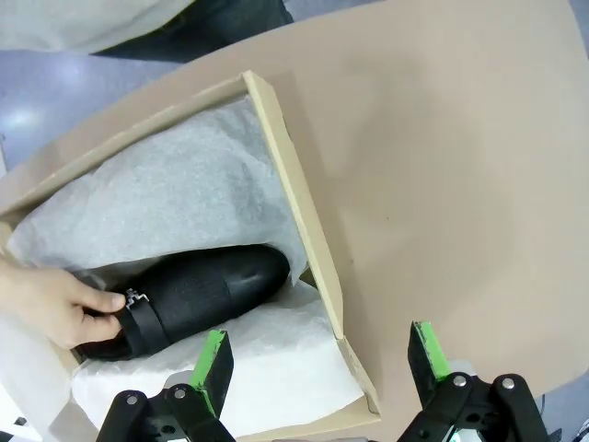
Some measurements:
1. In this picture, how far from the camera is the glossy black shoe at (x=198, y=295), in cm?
27.8 cm
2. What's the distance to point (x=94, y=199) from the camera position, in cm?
25.8 cm
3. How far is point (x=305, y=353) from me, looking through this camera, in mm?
257 mm
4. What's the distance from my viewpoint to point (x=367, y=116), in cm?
30.0 cm
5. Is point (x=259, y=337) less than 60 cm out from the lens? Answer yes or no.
Yes
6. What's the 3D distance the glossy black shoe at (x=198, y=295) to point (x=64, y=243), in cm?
14.1 cm
